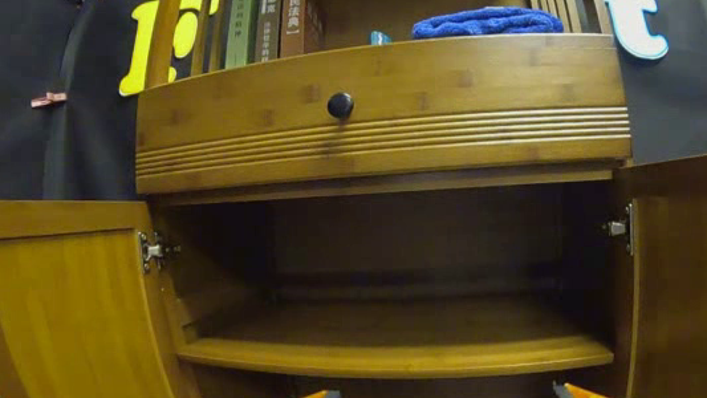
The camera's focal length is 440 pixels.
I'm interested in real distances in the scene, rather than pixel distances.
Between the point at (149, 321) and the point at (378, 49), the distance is 399 mm.
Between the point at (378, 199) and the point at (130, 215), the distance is 496 mm.
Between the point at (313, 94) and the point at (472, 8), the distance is 540 mm.
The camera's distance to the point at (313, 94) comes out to 392 mm.
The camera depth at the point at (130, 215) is 402 mm.
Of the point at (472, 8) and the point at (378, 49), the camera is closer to the point at (378, 49).
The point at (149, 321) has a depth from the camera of 413 mm.
